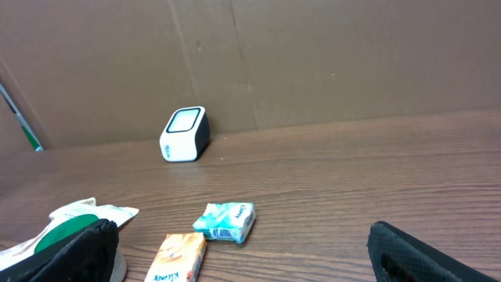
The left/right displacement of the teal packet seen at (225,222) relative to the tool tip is 3.1 centimetres left.
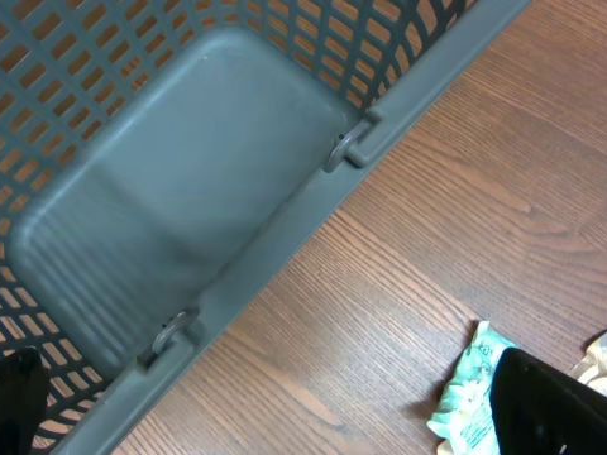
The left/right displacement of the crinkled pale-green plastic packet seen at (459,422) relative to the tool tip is 17.8 centimetres right.
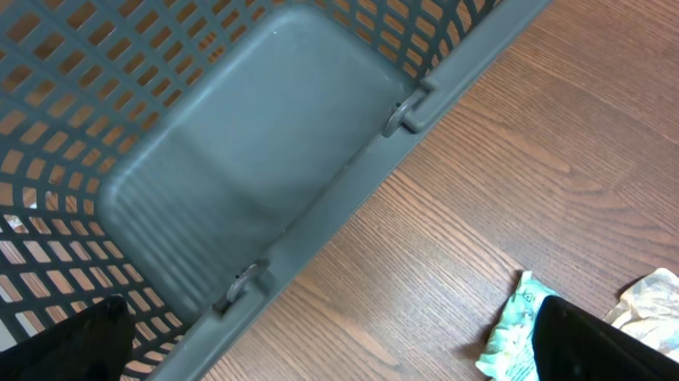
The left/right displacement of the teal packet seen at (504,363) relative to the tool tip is 17.7 centimetres right.
